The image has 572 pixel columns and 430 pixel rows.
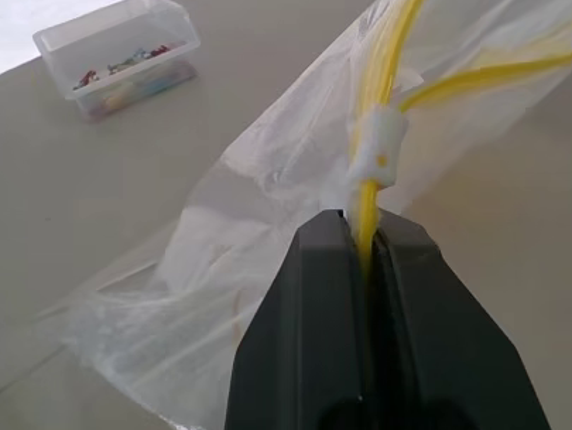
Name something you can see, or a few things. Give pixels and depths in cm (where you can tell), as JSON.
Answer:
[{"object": "little white zip slider", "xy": [380, 144], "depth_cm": 8.9}, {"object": "clear plastic bag", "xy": [257, 212]}]

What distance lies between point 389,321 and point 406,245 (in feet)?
0.04

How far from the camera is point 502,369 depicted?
6.3 centimetres

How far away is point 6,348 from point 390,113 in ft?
0.70

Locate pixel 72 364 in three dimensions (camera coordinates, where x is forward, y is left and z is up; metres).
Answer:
(0.222, 0.083, -0.058)

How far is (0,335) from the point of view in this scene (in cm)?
24.8

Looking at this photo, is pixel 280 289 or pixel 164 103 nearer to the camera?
pixel 280 289

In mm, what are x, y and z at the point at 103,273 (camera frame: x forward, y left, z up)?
(259, 83, -27)

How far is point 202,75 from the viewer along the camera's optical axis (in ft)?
1.39

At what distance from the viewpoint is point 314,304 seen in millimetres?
70

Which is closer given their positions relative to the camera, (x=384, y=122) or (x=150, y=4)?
(x=384, y=122)

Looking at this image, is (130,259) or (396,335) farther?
(130,259)

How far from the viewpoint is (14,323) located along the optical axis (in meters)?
0.25

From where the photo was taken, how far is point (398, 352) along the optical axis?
65 millimetres

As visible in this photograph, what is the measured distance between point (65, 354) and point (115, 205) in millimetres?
100

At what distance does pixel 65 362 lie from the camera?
224mm

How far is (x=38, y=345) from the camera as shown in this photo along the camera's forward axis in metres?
0.24

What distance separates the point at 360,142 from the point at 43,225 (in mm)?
265
